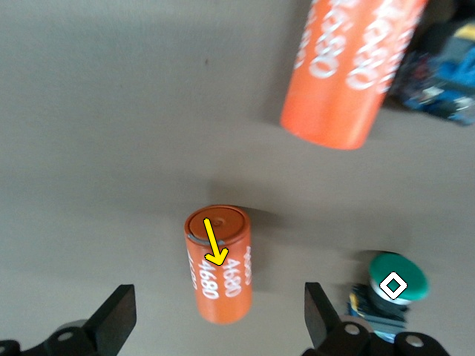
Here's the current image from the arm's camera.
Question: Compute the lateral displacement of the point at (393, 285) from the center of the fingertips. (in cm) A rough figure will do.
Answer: right: 11 cm

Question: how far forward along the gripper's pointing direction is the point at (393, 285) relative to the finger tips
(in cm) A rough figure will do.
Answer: approximately 3 cm

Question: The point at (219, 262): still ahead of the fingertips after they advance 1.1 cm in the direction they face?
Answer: yes

